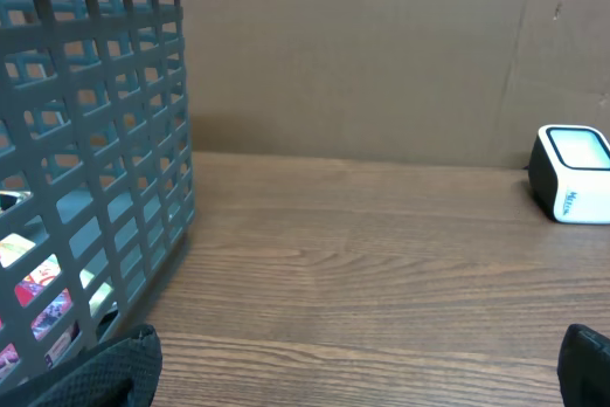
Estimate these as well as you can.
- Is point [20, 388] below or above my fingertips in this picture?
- In the picture, point [20, 388] is below the fingertips.
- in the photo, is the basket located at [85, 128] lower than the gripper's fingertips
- No.
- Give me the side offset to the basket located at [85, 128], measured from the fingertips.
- The left/right displacement of the basket located at [85, 128] relative to the tool tip is 14 centimetres to the left.
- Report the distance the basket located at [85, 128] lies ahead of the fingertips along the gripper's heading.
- Along the tool axis, the basket located at [85, 128] sits beyond the tool tip by 12 centimetres.
